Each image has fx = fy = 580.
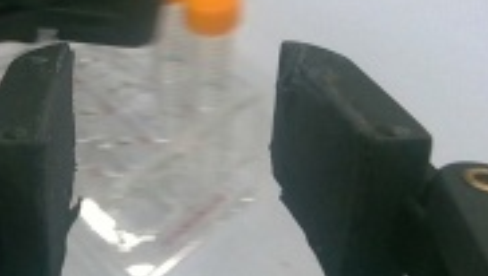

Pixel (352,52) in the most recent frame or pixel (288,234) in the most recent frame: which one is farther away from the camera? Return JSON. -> {"answer": "pixel (352,52) in the most recent frame"}
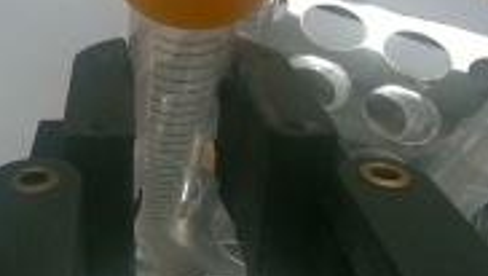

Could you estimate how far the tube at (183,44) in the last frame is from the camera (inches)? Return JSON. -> {"answer_in": 3.0}
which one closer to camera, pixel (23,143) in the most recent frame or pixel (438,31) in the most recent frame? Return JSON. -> {"answer": "pixel (438,31) in the most recent frame"}
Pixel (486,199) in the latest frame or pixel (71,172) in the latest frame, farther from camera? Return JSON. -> {"answer": "pixel (486,199) in the latest frame"}
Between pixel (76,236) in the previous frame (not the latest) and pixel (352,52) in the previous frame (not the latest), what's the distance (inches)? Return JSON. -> {"answer_in": 8.0}
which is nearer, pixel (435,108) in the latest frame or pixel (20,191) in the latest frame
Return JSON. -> {"answer": "pixel (20,191) in the latest frame"}
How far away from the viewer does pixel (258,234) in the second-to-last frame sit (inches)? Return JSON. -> {"answer_in": 11.2}
